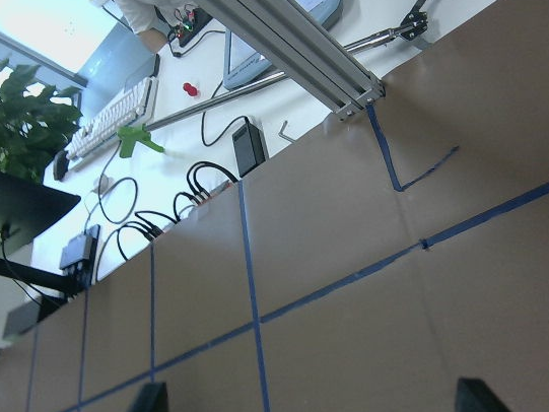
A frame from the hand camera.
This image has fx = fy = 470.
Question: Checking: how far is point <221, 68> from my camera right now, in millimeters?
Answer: 1056

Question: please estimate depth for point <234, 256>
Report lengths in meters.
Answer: 0.705

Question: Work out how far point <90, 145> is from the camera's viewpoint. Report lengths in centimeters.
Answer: 138.9

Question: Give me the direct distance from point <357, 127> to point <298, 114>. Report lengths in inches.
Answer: 8.8

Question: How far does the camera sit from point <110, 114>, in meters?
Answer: 1.358

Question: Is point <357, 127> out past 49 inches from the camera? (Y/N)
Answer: N

